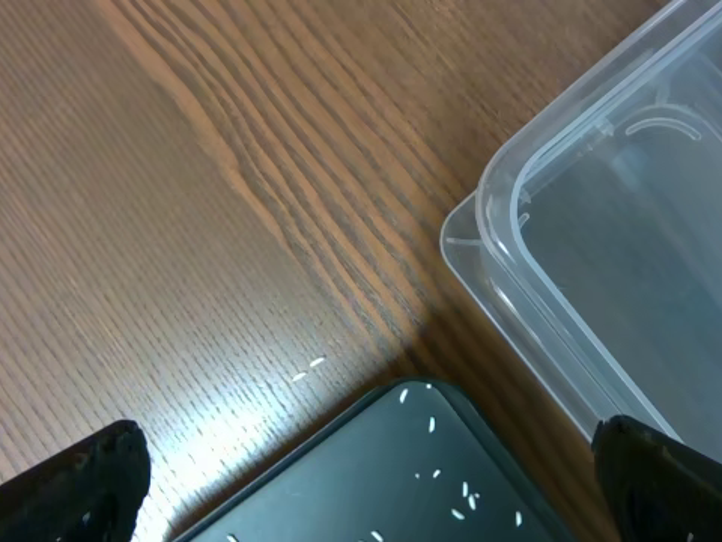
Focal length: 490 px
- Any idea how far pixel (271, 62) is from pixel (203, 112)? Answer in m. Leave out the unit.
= 0.041
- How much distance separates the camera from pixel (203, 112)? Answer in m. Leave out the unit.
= 0.238
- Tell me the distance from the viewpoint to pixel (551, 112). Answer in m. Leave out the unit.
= 0.220
